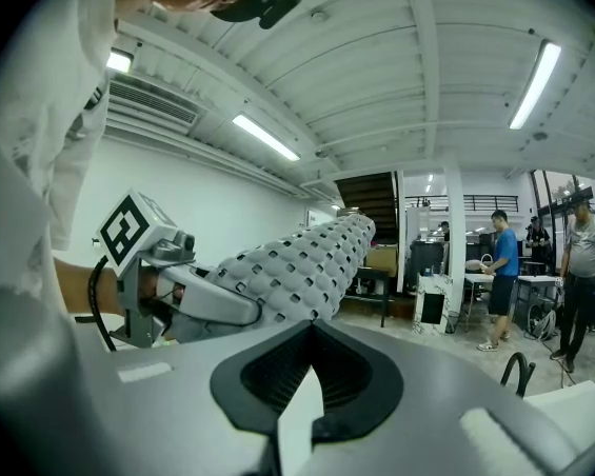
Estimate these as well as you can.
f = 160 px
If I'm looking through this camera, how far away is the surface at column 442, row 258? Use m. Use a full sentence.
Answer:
Along the camera's viewing axis, the surface at column 442, row 258 is 2.04 metres out.
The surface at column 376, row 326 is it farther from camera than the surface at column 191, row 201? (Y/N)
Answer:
N
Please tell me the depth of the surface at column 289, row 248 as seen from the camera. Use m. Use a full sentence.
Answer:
Looking through the camera, the surface at column 289, row 248 is about 0.20 metres away.
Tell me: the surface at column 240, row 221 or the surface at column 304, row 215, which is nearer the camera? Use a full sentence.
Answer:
Looking at the surface at column 240, row 221 and the surface at column 304, row 215, what sits nearer the lens is the surface at column 240, row 221.
